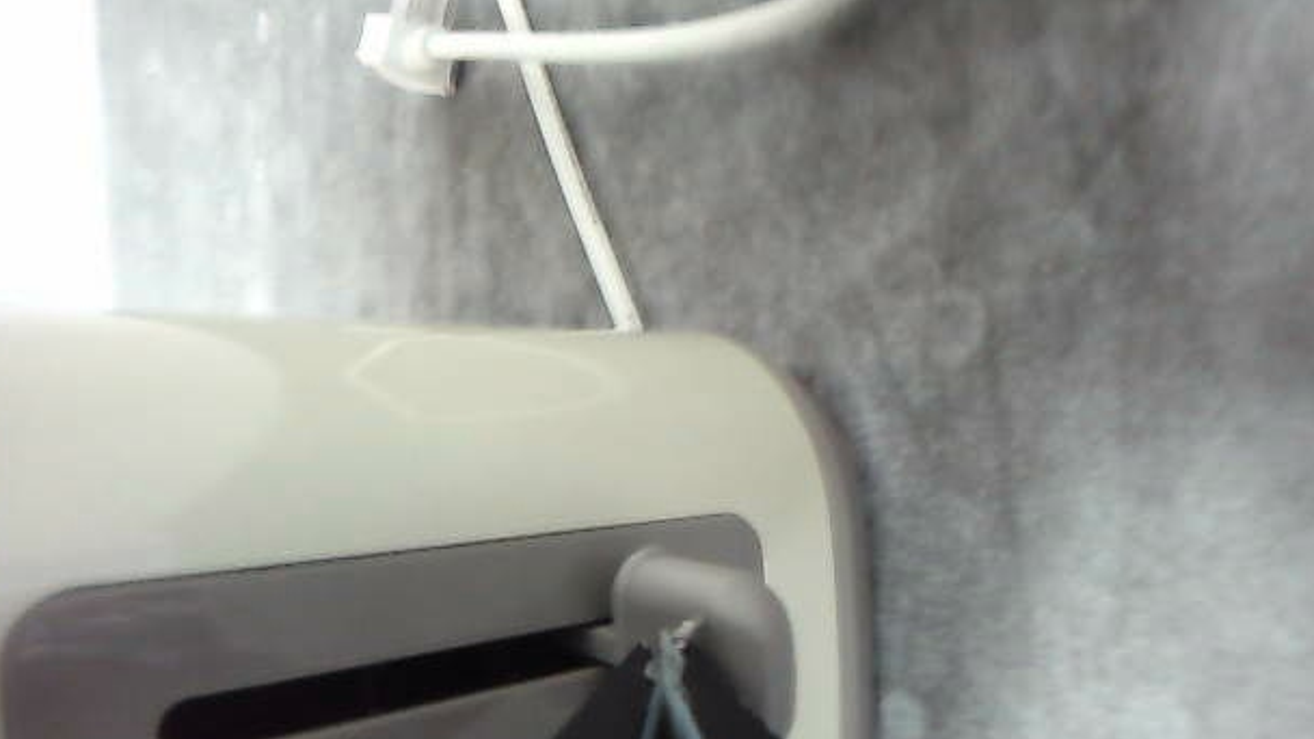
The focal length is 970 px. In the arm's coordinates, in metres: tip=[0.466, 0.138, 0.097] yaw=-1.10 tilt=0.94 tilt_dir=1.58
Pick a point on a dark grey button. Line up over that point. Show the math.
Dark grey button: at (703, 608)
Where the gripper would land: (754, 654)
Error right in the image ~ -0.004 m
Error up in the image ~ 0.007 m
Image right, in the arm's axes = (cos(yaw), sin(yaw)) = (cos(-1.10), sin(-1.10)) = (0.454, -0.891)
Image up, in the arm's axes = (-sin(yaw), cos(yaw)) = (0.891, 0.454)
Move = error right * image right + error up * image up = -0.004 * (0.454, -0.891) + 0.007 * (0.891, 0.454) = (0.004, 0.007) m
Goal = tip + move = (0.466, 0.138) + (0.004, 0.007) = (0.470, 0.145) m
Distance to move = sqrt(0.004**2 + 0.007**2) = 0.008 m
Lined up before moving (within 0.02 m)? 0.008 < 0.02, so yes
